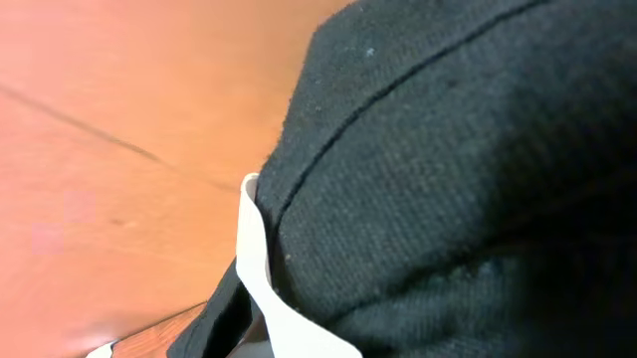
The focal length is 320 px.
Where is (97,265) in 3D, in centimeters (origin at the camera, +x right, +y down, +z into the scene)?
(-25.4, 10.1, 37.1)

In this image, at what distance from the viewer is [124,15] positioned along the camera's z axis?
0.576 ft

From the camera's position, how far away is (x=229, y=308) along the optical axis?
0.260 ft

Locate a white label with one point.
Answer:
(261, 268)

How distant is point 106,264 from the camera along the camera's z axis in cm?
37.3

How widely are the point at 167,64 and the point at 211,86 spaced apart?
0.030 m

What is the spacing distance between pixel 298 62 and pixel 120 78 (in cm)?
11.4

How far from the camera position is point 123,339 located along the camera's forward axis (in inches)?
24.91

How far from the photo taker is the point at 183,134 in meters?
0.248

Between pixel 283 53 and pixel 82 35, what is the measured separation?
0.376 ft

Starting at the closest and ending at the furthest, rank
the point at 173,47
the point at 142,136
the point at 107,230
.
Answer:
the point at 173,47 → the point at 142,136 → the point at 107,230

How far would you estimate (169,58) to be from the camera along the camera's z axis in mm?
199

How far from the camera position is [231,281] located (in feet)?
0.287

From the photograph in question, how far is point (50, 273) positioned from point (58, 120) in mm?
248

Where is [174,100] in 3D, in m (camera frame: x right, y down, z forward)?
(-0.098, -0.054, 0.224)

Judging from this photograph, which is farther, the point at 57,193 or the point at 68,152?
the point at 57,193

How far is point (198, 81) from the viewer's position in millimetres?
215

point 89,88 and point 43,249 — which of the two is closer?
point 89,88
